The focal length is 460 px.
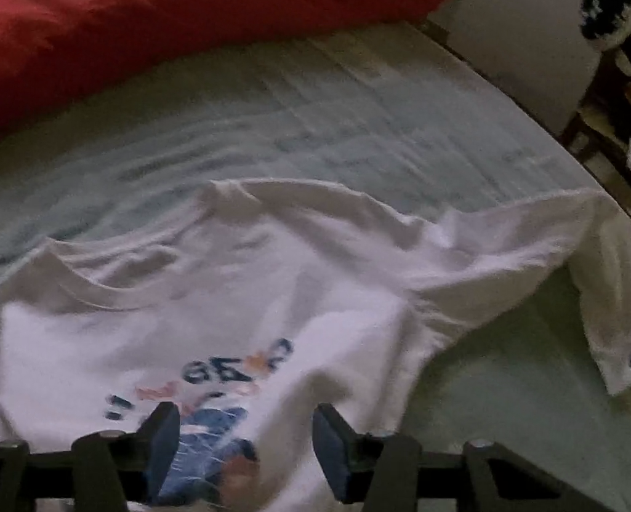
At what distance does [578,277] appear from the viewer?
1.385ft

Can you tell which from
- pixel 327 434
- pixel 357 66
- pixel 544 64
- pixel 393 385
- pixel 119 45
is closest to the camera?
pixel 327 434

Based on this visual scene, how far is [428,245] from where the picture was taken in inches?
15.60

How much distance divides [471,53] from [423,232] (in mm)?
1703

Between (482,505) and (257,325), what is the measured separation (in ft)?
0.869

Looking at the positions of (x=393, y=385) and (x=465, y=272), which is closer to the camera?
(x=393, y=385)

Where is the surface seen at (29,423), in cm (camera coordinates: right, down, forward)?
(-18.0, 10.5, 23.7)

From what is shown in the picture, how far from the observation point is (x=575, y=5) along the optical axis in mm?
1211

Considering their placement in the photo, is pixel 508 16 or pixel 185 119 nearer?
pixel 185 119

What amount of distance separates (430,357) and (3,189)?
422mm

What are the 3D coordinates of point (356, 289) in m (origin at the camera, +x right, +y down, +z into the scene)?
(0.032, 0.026, 0.354)

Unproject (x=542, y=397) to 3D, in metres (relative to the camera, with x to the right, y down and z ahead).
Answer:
(0.194, 0.111, 0.337)

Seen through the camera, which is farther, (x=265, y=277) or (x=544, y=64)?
(x=544, y=64)

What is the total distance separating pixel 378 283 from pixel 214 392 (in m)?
0.153

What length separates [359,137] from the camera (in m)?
0.487

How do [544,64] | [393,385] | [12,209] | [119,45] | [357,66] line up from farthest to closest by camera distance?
[544,64]
[357,66]
[119,45]
[12,209]
[393,385]

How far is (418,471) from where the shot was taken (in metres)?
0.091

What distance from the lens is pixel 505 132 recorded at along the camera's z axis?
56.8 cm

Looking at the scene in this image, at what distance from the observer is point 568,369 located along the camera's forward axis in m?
0.361

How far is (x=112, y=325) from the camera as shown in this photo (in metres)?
0.307

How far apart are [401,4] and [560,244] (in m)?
0.520

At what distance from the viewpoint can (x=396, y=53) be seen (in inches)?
25.29

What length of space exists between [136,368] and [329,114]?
34.9cm
